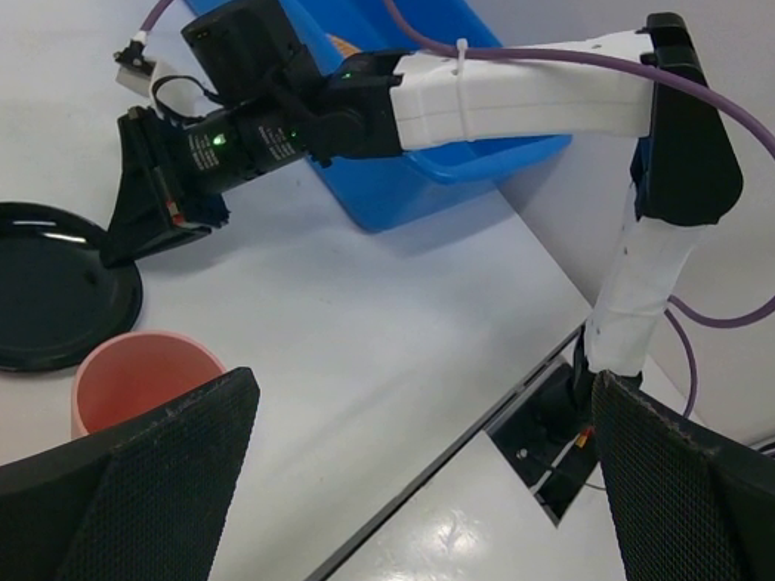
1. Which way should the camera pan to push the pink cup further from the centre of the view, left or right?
Right
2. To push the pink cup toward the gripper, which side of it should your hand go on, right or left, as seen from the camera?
Left
